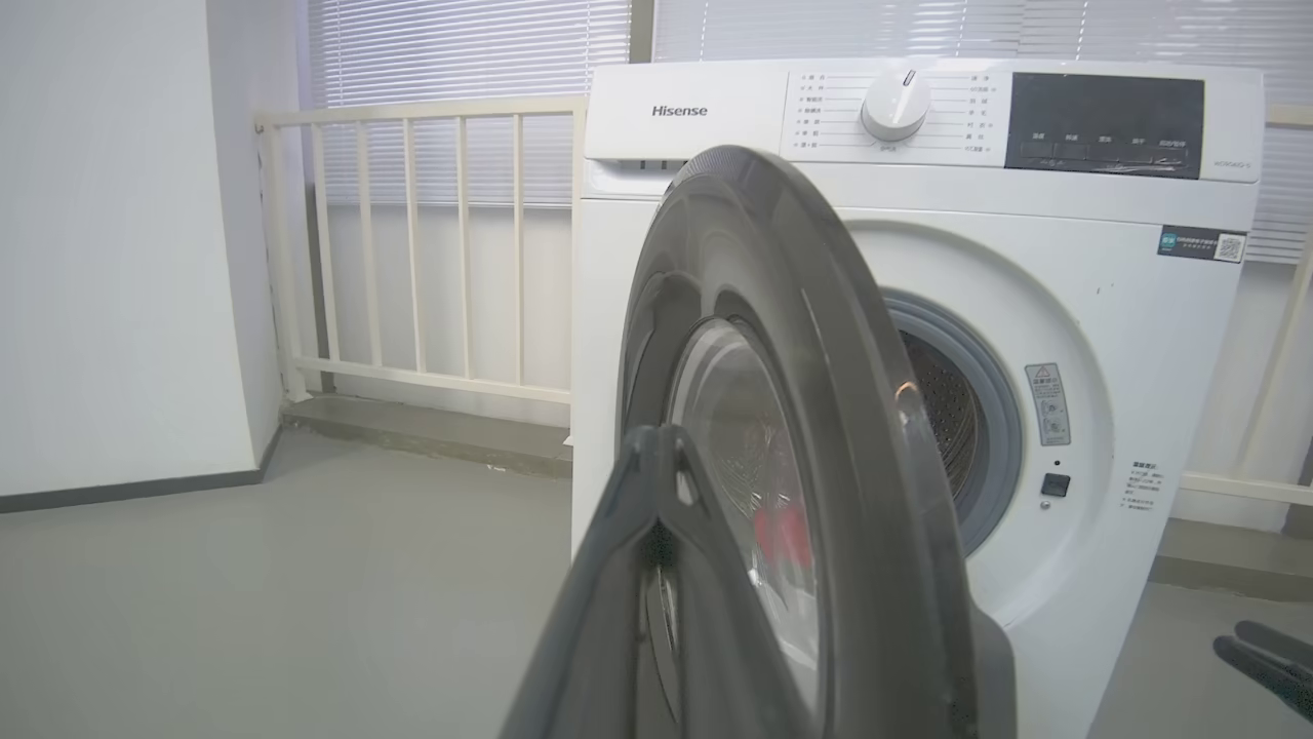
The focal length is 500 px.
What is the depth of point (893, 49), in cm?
97.4
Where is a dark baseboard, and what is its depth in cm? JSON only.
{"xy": [107, 491], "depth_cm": 122.0}
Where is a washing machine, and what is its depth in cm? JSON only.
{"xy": [1037, 183], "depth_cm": 40.8}
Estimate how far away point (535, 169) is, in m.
1.230
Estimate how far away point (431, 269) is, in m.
1.396
